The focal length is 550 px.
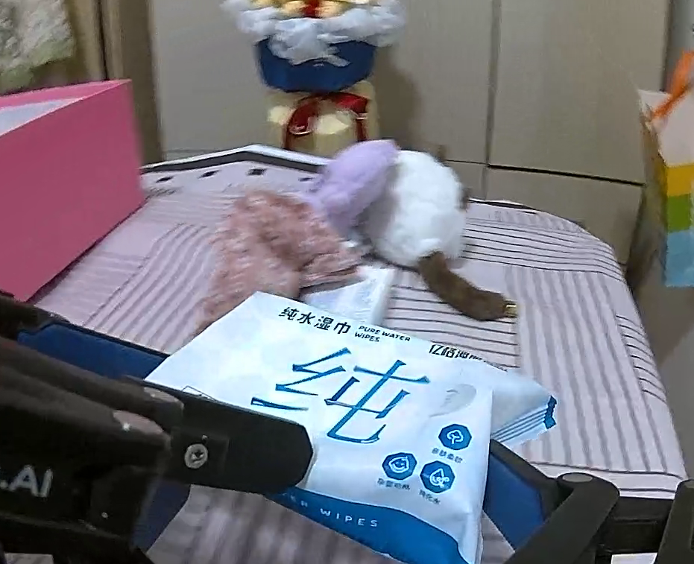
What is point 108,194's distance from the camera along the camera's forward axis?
1.329ft

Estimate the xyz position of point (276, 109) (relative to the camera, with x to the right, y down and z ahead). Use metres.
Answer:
(-0.117, -0.296, 0.913)

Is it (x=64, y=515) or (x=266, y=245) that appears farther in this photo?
(x=266, y=245)

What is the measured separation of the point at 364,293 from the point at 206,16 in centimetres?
95.8

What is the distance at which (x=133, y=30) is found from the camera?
3.982 feet

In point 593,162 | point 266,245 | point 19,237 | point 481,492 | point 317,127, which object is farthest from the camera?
point 593,162

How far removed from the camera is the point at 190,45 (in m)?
1.054

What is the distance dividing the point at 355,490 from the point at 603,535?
0.057 meters

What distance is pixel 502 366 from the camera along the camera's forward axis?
287 millimetres

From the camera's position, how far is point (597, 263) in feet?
1.300

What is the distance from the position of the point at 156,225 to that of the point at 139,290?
0.100 m

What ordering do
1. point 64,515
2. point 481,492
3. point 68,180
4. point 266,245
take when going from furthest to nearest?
point 68,180, point 266,245, point 481,492, point 64,515

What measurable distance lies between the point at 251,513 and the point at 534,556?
0.510 ft

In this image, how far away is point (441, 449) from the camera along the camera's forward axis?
120 mm

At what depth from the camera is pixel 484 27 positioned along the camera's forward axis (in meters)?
0.957

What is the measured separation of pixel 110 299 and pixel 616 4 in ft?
3.360

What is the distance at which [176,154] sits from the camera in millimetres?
1174

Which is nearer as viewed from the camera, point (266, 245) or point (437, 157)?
point (266, 245)

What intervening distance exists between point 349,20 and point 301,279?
612 mm

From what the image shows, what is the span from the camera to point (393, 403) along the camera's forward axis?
0.138 meters

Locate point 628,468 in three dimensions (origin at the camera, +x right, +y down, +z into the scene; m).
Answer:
(0.130, 0.082, 0.220)

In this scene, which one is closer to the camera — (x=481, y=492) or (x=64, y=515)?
(x=64, y=515)

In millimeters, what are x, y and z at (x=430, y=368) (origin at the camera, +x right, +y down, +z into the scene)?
(23, 24, 151)
